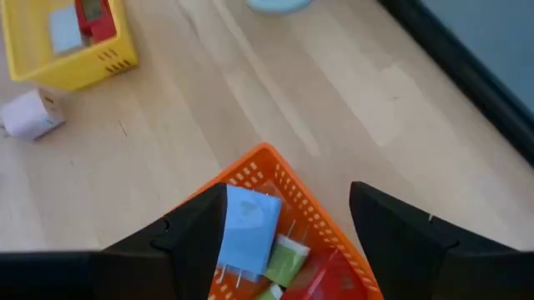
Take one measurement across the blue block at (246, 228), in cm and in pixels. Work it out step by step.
Actual size ≈ 5.4 cm
Edges: (238, 268), (255, 192)
Size in the image = √((255 - 238)² + (268 - 192)²) = 78 px
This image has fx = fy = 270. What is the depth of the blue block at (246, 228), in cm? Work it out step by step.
Depth = focal length · actual size / size in the image = 270 · 5.4 / 78 = 18.7 cm
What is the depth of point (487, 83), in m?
0.247
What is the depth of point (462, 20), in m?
0.270
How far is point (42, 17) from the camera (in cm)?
31.5
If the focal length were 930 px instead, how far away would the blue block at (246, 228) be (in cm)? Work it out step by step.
Depth = focal length · actual size / size in the image = 930 · 5.4 / 78 = 64.4 cm
